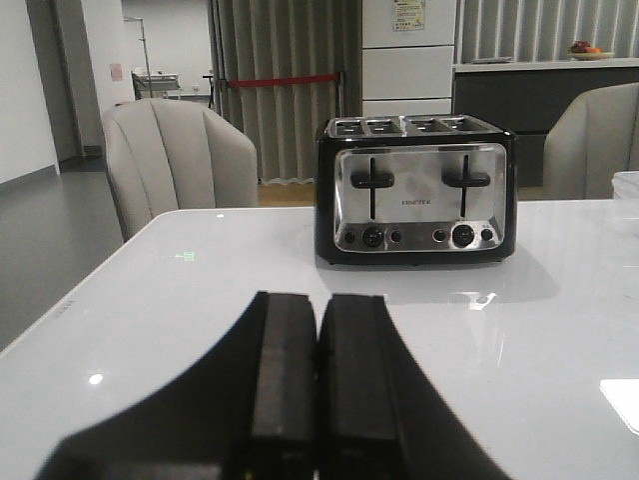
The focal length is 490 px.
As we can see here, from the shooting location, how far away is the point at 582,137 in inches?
68.08

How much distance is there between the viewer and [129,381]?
433mm

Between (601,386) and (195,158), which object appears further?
(195,158)

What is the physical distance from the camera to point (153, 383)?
42.8cm

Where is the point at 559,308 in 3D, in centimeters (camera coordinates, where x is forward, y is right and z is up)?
(52.9, 25.7, -9.7)

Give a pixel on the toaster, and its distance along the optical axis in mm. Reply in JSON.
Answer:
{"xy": [415, 188], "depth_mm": 617}

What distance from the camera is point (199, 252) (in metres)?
0.725

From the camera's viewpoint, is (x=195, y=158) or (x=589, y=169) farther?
(x=589, y=169)

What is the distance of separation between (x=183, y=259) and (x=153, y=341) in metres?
0.219

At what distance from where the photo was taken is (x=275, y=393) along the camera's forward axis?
0.079 meters

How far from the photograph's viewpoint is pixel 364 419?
0.073 metres

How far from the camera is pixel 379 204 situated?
0.624 meters

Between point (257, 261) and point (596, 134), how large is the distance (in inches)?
60.79

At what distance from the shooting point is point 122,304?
576 mm

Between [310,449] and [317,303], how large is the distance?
0.496 metres

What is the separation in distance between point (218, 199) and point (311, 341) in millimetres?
1616

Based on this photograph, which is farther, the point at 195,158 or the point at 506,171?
the point at 195,158

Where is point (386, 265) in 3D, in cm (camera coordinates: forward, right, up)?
(65.2, 8.9, -6.4)
